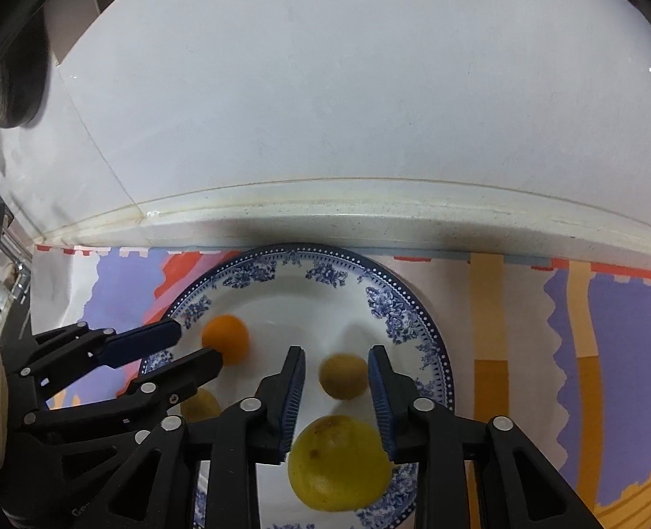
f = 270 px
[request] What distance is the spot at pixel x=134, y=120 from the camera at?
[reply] 15 cm.
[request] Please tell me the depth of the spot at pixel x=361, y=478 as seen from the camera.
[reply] 8 cm.
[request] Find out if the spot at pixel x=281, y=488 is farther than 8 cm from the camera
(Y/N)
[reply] Y.
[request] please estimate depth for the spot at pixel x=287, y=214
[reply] 19 cm.
